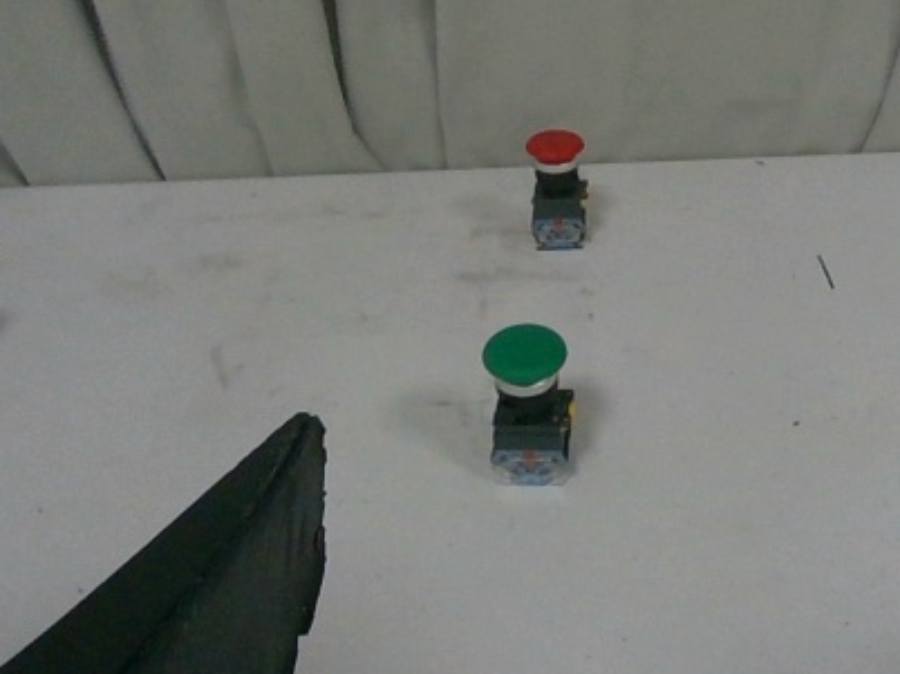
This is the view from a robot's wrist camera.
What distance along the pointing axis separates the jaws from the green button? Give it in centimetres. No need to be exact. Number only.
Answer:
24
What side-to-side motion aligns the claw with the green button? Give it in centimetres. No need to be exact. Number only. Use signs: + is right.
Answer:
-3
